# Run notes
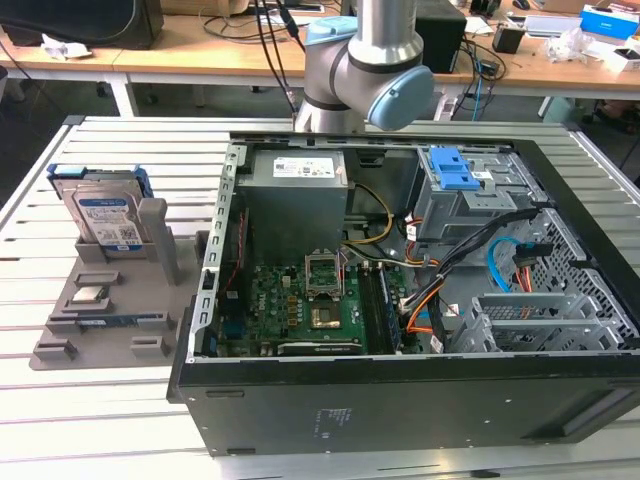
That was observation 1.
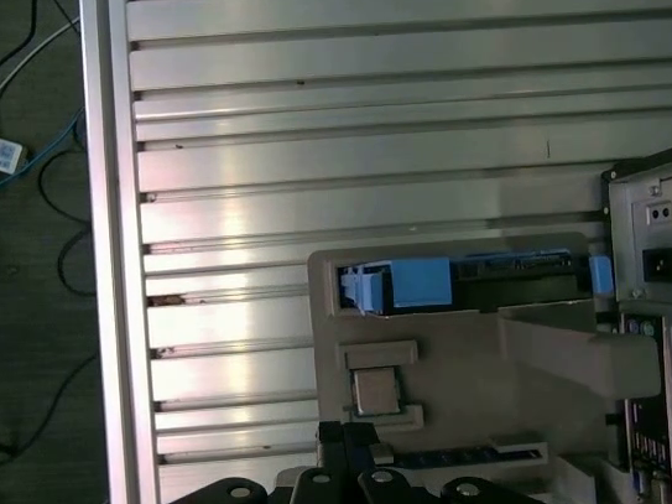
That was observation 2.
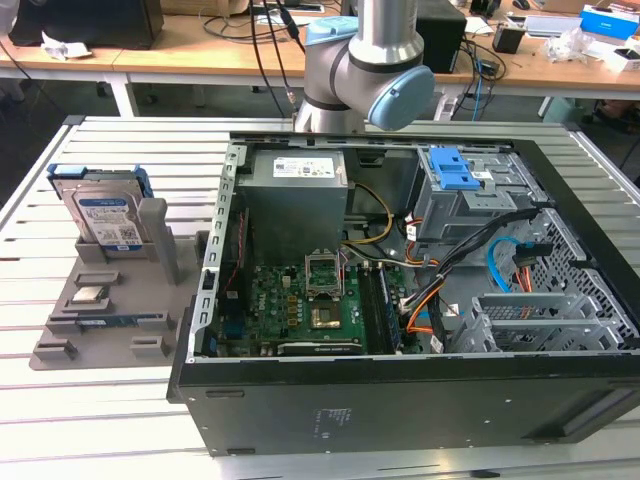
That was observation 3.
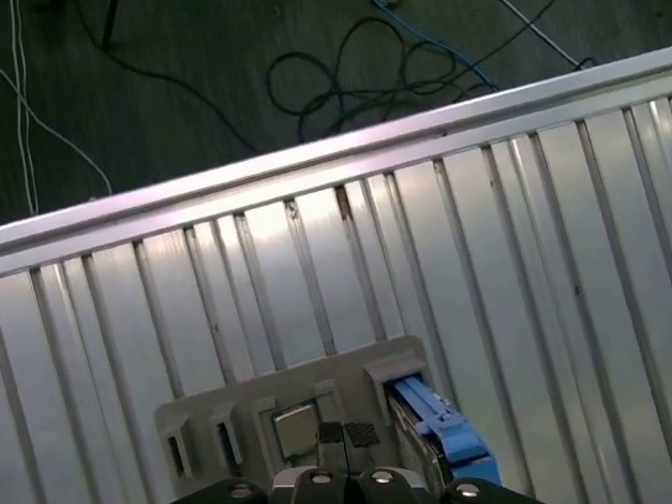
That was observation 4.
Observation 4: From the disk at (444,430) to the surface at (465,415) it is 170 mm.
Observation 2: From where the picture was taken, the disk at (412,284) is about 220 mm away.
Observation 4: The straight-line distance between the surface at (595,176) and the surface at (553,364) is 154 mm.
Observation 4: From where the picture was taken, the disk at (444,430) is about 227 mm away.
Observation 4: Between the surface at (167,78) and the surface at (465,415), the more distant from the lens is the surface at (167,78).
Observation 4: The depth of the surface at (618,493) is 390 mm.
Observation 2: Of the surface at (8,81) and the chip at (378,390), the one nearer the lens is the chip at (378,390).
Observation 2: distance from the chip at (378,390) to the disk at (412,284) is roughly 164 mm
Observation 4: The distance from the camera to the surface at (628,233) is 399 mm.
